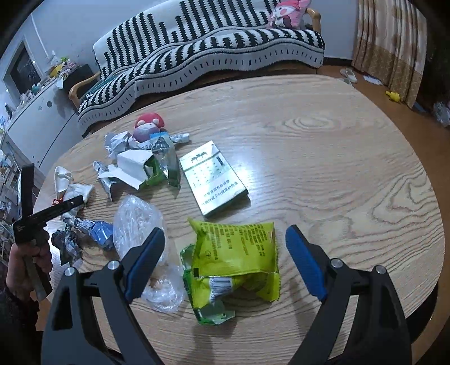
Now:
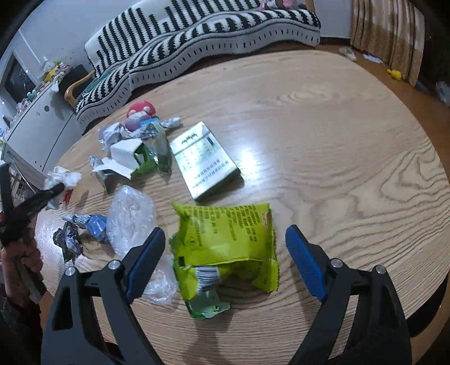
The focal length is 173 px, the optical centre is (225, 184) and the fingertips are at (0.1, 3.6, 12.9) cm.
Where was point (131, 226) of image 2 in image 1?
[139, 236]
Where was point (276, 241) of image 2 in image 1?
[279, 257]
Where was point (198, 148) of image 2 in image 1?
[208, 167]
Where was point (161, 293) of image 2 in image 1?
[168, 301]
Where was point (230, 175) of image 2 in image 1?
[239, 195]
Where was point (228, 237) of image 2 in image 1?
[241, 252]
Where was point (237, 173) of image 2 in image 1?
[245, 194]
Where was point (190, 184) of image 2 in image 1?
[200, 201]
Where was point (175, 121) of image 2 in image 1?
[184, 137]
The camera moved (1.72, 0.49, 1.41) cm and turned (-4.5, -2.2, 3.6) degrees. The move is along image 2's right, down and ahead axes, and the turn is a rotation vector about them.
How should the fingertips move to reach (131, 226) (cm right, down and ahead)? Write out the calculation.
Match in image 1: (139, 236)
Lens distortion: too large to triangulate
Depth by eye ≈ 16.3 cm
Right of the camera ≈ -10.2 cm
Down from the camera ≈ 4.6 cm
Offset = (right, down, depth) - fingertips = (-10.2, 4.6, 16.3) - (0.1, 3.6, 12.9) = (-10.3, 1.0, 3.4) cm
If I closed now, would that point be between the fingertips? no
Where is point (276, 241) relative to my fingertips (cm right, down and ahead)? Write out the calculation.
Match in image 1: (279, 257)
Lens distortion: too large to triangulate
Depth by eye ≈ 14.3 cm
Right of the camera ≈ 4.5 cm
Down from the camera ≈ 5.1 cm
Offset = (right, down, depth) - fingertips = (4.5, 5.1, 14.3) - (0.1, 3.6, 12.9) = (4.4, 1.5, 1.4) cm
If I closed now, would that point be between the fingertips? maybe
